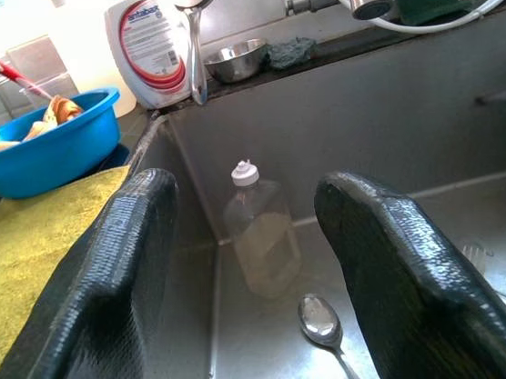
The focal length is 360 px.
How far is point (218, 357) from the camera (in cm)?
38.8
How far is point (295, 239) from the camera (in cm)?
45.6
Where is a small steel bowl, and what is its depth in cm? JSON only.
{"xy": [236, 63], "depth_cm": 43.8}
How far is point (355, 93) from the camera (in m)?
0.442
